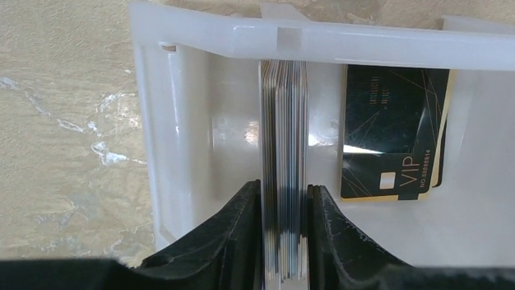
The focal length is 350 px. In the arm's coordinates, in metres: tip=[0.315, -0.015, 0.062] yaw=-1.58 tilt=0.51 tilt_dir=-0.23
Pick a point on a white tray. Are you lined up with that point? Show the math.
White tray: at (380, 38)
Spot straight below the gripper: (287, 189)
Offset right in the picture ≈ 0.025 m
Offset up in the picture ≈ 0.064 m
Picture right, in the arm's axes = (cos(yaw), sin(yaw)) = (cos(-1.58), sin(-1.58)) = (-0.009, -1.000)
Picture up, in the arm's axes = (-sin(yaw), cos(yaw)) = (1.000, -0.009)
Move = offset right × picture right + offset up × picture up = 0.025 × (-0.009, -1.000) + 0.064 × (1.000, -0.009) = (0.064, -0.026) m
Target = tip + move = (0.315, -0.015) + (0.064, -0.026) = (0.379, -0.041) m
Length of the move = √(0.064² + (-0.026)²) = 0.069 m
Lined up (within 0.02 m)? 0.069 ≥ 0.02, so no
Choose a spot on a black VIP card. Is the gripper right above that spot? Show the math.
Black VIP card: at (392, 137)
Spot straight below the gripper: (287, 189)
Offset right in the picture ≈ 0.062 m
Offset up in the picture ≈ 0.005 m
Picture right, in the arm's axes = (cos(yaw), sin(yaw)) = (cos(-1.58), sin(-1.58)) = (-0.009, -1.000)
Picture up, in the arm's axes = (-sin(yaw), cos(yaw)) = (1.000, -0.009)
Move = offset right × picture right + offset up × picture up = 0.062 × (-0.009, -1.000) + 0.005 × (1.000, -0.009) = (0.004, -0.062) m
Target = tip + move = (0.315, -0.015) + (0.004, -0.062) = (0.319, -0.077) m
Length of the move = √(0.004² + (-0.062)²) = 0.062 m
Lined up (within 0.02 m)? 0.062 ≥ 0.02, so no
